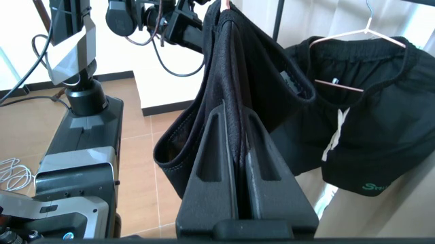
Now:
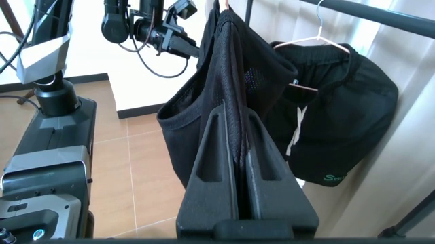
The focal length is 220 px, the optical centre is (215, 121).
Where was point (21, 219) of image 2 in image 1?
[51, 221]
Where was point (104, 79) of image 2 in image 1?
[130, 77]
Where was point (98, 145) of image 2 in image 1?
[125, 141]
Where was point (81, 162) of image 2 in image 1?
[108, 163]
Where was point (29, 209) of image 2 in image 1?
[59, 211]
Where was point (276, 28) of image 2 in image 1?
[310, 22]
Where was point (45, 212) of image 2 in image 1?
[75, 215]
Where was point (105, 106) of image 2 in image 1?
[131, 103]
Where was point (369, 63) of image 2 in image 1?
[429, 58]
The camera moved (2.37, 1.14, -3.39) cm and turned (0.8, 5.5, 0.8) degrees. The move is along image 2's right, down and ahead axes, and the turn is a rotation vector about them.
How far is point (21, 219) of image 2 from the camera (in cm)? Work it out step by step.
In image 1: (51, 221)
Lens distortion: small
With the camera's turn undone = (51, 221) rotated by (-0.8, -5.5, -0.8) degrees = (16, 236)
Parallax in y = 236 - 219 = 17 px
Pixels from centre = 236 - 121 = 115 px
Depth = (focal length * move down - pixels from centre * move ahead) / parallax = (220 * 1.14 - 115 * (-3.39)) / 17 = (250.8 - (-389.85)) / 17 = 640.65 / 17 = 37.7 cm
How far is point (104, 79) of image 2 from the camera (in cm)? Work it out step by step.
In image 1: (130, 77)
Lens distortion: small
With the camera's turn undone = (130, 77) rotated by (-0.8, -5.5, -0.8) degrees = (104, 80)
Parallax in y = 80 - 79 = 1 px, too small to triangulate
Estimated depth ≈ 240.3 cm
